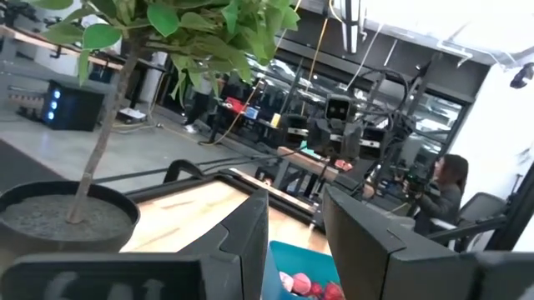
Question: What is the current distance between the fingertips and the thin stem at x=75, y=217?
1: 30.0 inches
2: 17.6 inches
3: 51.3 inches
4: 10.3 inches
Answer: 4

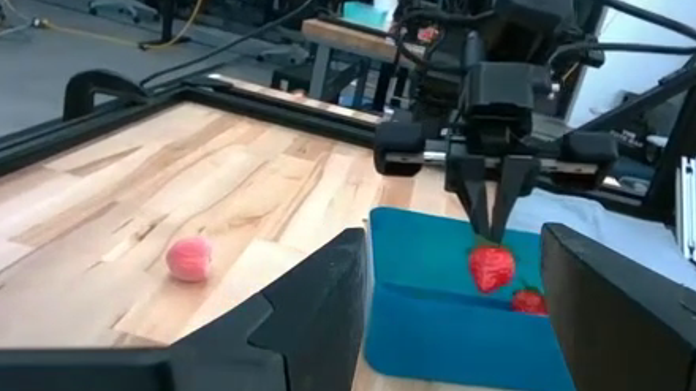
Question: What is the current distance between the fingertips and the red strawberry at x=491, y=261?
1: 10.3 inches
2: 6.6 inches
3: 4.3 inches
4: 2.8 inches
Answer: 1

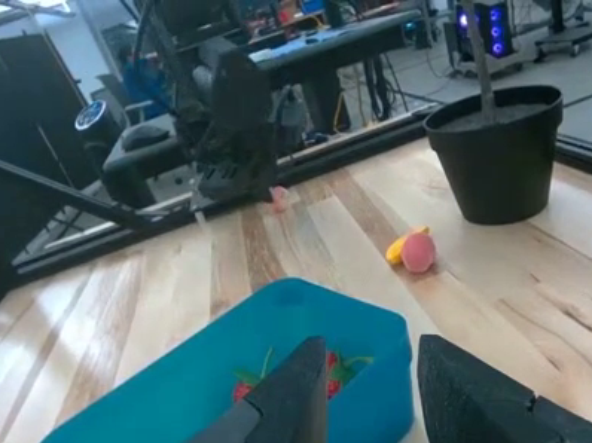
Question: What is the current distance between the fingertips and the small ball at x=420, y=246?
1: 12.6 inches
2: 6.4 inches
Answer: 1

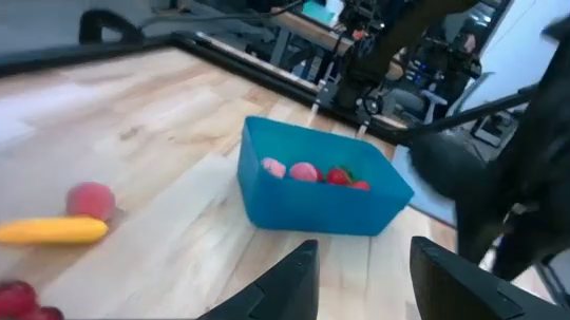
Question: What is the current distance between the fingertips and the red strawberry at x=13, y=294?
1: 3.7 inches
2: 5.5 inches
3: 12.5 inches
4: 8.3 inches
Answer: 4

